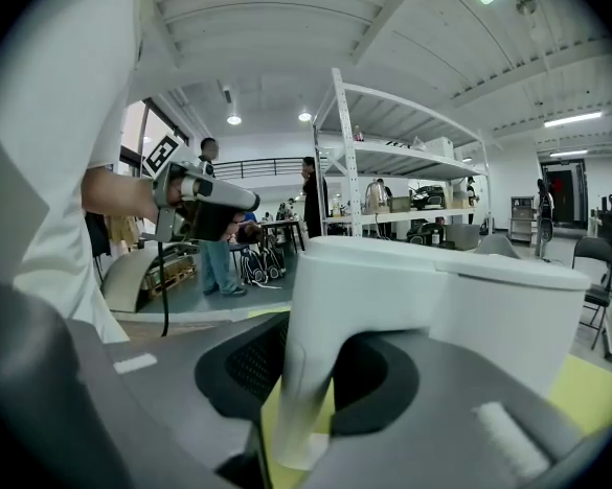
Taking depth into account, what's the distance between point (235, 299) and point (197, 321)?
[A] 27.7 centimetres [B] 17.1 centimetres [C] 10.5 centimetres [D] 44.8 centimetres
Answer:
D
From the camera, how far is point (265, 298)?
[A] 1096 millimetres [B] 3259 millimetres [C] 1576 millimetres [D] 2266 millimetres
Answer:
C
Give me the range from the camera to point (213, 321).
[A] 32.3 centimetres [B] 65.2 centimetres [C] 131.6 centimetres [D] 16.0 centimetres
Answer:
C
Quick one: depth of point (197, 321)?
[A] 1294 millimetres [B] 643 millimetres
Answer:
A
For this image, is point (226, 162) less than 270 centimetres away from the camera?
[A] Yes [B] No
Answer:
B
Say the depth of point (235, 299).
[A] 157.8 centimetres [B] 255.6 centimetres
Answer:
A
